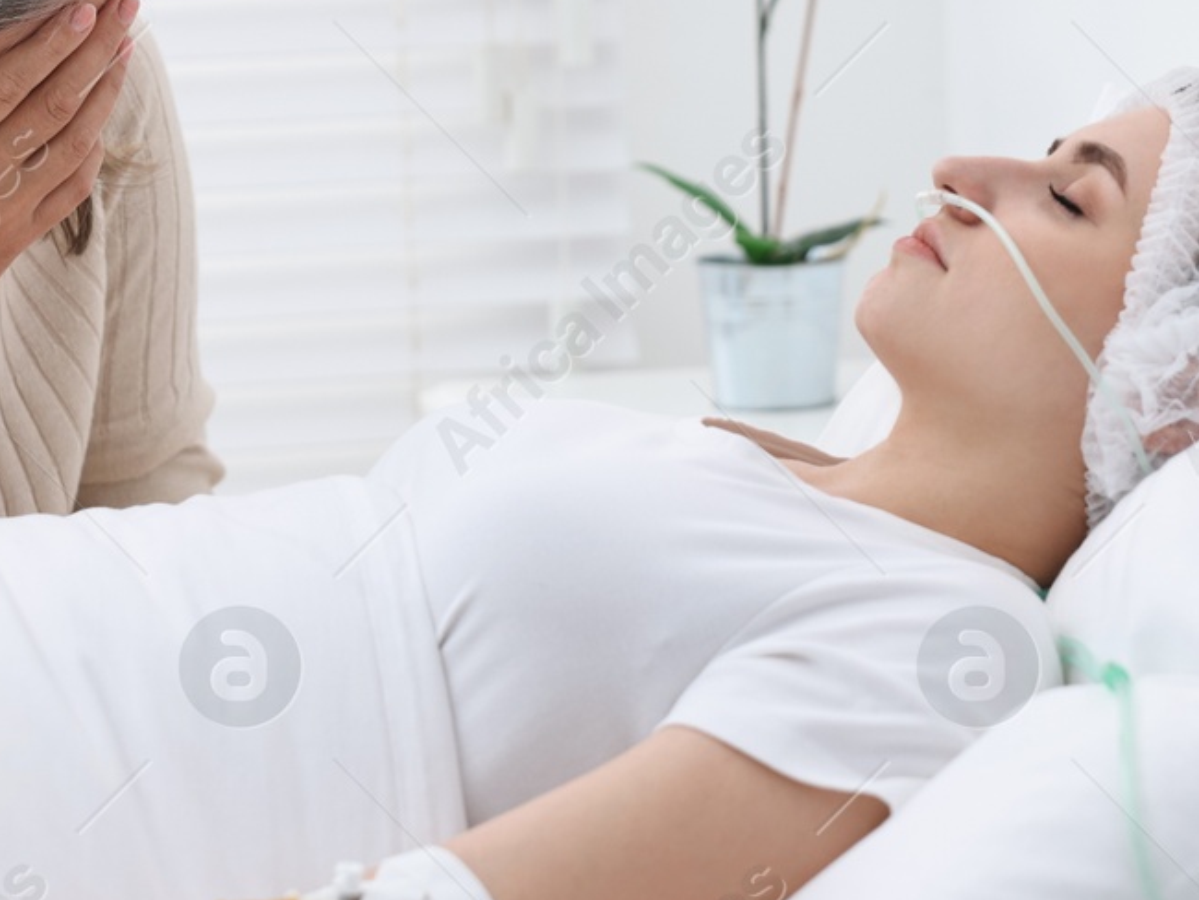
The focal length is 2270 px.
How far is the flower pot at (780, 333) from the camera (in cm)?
214.5
